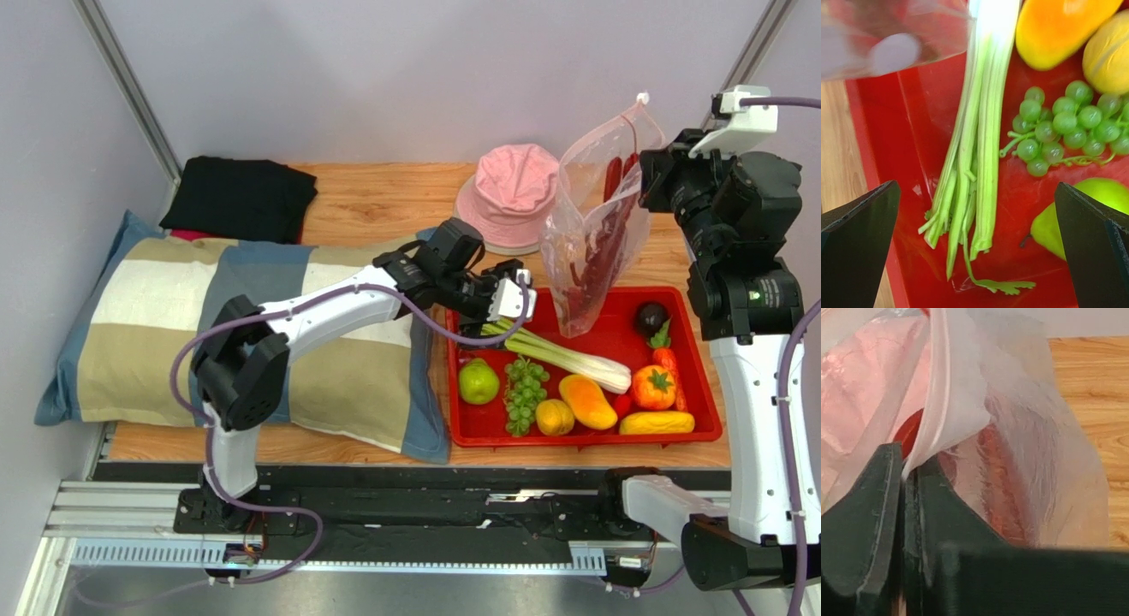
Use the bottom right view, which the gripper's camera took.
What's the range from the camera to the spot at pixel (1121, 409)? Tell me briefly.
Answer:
0.675 meters.
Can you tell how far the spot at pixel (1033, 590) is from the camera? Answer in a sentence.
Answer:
It's roughly 0.035 meters from the lens.
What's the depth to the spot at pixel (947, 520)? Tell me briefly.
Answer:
Looks like 0.096 meters.
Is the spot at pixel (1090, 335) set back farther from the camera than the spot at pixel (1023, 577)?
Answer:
yes
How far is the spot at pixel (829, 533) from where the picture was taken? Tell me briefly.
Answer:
Somewhere near 0.090 meters.
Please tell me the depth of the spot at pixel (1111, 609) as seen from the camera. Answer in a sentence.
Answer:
I'd say 0.035 meters.
